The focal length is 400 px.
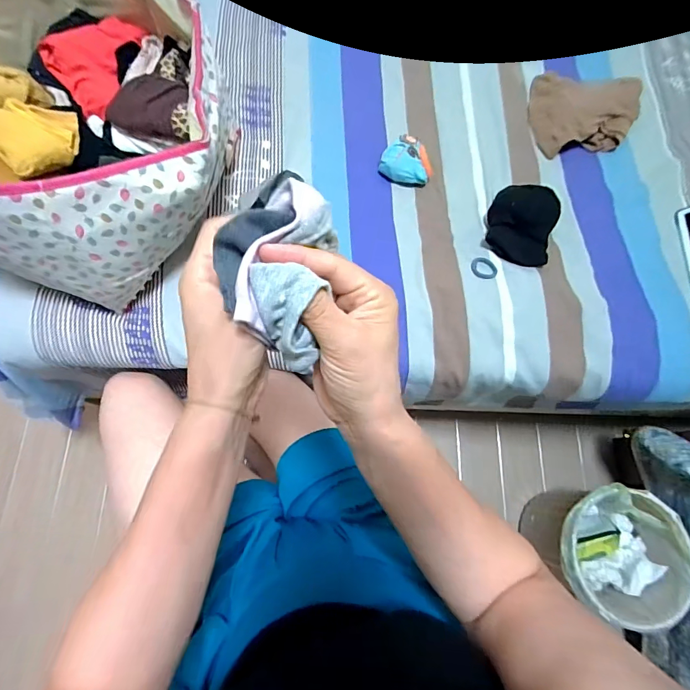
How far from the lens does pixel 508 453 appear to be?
1128mm

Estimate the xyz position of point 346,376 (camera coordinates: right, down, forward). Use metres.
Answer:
(0.001, 0.017, 0.221)

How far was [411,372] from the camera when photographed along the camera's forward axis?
0.619m

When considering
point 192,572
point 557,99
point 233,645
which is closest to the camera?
point 192,572

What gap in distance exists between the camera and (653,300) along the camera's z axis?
0.661m

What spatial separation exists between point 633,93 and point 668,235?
0.905ft

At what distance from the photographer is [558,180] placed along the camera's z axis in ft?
2.352

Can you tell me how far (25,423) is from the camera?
1.067 meters

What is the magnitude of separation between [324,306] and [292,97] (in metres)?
0.688

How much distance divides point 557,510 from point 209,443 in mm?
1066

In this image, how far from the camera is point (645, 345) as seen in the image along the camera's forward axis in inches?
26.17

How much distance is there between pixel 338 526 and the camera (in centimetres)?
44.8

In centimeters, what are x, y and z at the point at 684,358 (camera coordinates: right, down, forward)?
(52.9, 2.1, 62.7)

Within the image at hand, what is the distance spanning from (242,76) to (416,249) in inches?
18.26

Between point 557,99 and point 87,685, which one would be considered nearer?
point 87,685

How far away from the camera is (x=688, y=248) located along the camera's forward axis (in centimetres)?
69.8

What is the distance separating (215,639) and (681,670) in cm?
97.1

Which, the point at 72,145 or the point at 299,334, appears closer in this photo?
the point at 299,334

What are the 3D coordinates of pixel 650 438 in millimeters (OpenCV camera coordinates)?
(675, 206, 887)

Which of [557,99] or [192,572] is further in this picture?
[557,99]

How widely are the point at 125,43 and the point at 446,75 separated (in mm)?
550

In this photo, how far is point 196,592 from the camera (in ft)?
0.900

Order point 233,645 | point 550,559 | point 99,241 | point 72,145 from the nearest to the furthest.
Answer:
point 233,645 < point 99,241 < point 72,145 < point 550,559
